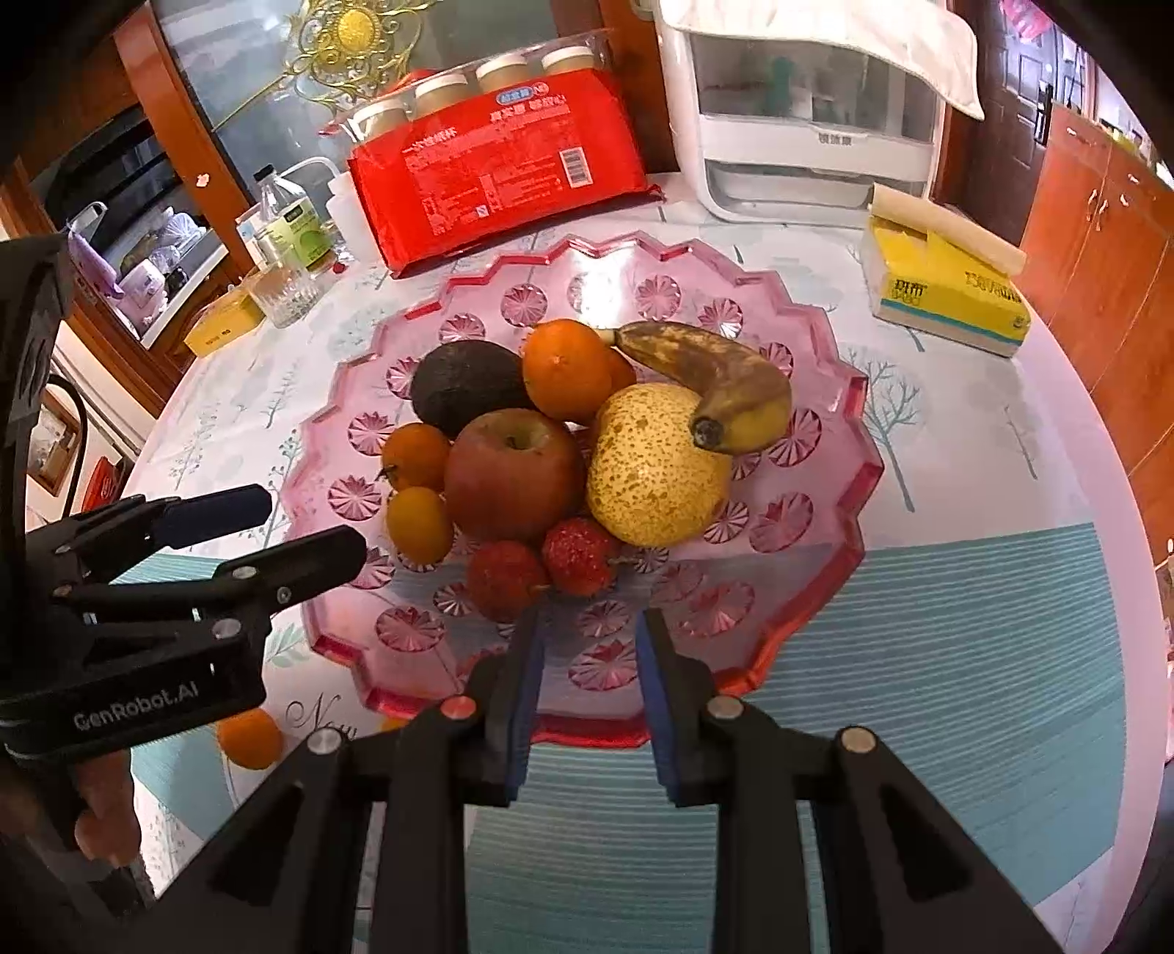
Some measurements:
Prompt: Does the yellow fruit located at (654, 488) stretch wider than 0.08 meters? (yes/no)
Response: no

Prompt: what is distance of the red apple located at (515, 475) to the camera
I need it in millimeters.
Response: around 182 millimeters

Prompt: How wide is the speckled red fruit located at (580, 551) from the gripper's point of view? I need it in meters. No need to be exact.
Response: around 0.03 meters

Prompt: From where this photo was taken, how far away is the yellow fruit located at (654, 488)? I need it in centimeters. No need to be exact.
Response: around 16 centimeters

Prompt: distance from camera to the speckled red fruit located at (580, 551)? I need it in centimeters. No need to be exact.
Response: around 18 centimeters

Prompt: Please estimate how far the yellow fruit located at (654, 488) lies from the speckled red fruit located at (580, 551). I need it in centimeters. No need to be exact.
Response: around 4 centimeters

